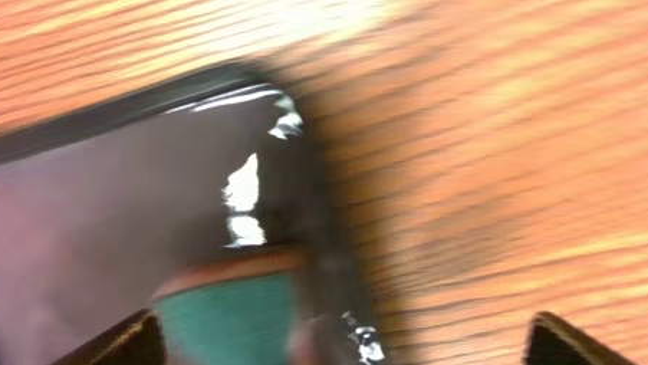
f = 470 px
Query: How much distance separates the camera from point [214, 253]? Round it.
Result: 8 inches, roughly.
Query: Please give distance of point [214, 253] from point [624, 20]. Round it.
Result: The distance is about 8 inches.
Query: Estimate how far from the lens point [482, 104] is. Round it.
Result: The depth is 7 inches.
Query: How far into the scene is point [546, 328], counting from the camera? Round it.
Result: Estimated at 3 inches.
